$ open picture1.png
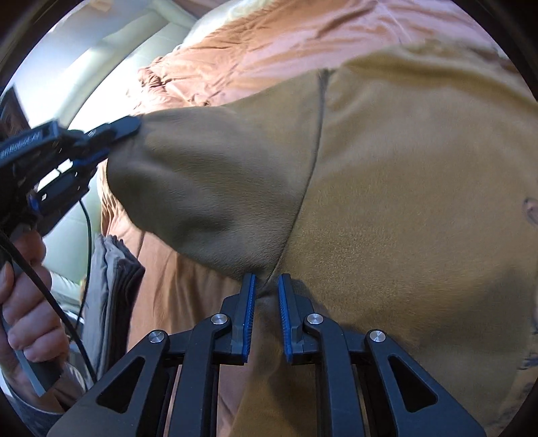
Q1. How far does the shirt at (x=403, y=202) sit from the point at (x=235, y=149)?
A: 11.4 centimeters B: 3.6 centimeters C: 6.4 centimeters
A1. A

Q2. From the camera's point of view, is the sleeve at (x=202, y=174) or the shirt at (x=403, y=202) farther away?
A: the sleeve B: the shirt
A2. A

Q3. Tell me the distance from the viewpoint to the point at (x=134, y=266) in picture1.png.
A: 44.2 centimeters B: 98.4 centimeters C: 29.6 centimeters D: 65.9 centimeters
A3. C

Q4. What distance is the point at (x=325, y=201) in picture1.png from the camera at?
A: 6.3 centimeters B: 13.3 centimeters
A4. B

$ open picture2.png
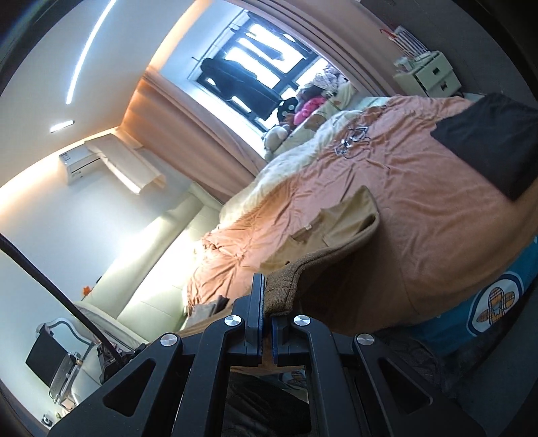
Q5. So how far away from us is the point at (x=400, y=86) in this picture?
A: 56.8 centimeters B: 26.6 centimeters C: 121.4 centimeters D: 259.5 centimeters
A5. C

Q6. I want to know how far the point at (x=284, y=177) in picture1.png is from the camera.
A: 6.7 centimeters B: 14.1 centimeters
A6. B

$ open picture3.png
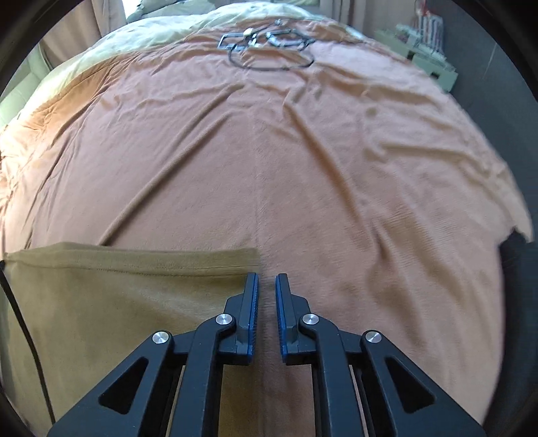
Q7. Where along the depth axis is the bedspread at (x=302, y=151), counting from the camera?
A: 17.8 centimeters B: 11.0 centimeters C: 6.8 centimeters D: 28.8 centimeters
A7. A

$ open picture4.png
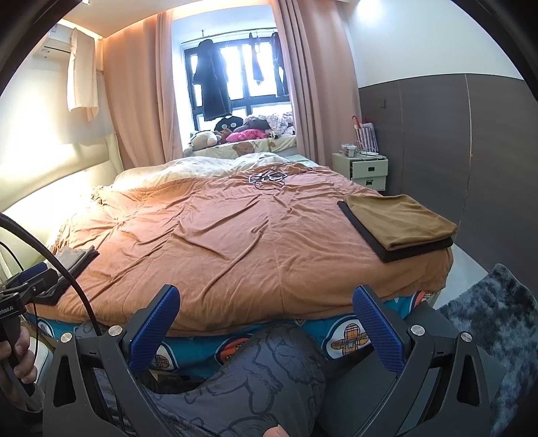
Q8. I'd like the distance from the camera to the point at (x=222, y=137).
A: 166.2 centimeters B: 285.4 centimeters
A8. A

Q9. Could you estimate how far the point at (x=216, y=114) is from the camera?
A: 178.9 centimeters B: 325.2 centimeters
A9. A

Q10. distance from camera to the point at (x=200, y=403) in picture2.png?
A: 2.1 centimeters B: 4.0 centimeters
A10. B

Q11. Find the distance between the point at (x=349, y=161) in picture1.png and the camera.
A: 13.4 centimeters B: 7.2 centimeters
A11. A

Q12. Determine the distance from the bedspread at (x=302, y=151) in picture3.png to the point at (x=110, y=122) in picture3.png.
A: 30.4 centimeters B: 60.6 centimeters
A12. A

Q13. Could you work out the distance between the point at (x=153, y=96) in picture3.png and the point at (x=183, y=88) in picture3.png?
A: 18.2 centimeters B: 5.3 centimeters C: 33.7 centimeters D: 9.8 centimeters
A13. B

